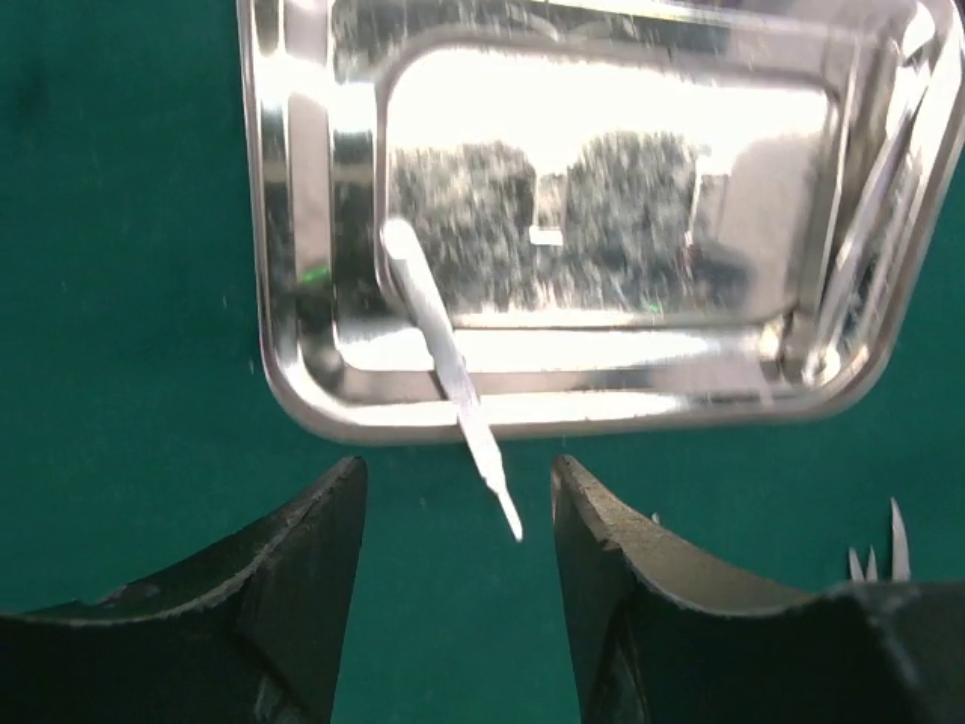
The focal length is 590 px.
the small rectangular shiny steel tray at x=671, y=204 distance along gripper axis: 10.2 cm.
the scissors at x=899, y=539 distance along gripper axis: 5.3 cm.
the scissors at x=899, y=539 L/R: Right.
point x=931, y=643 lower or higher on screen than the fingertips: Lower.
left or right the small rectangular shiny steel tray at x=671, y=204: Right.
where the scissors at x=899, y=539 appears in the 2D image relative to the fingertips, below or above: Below.
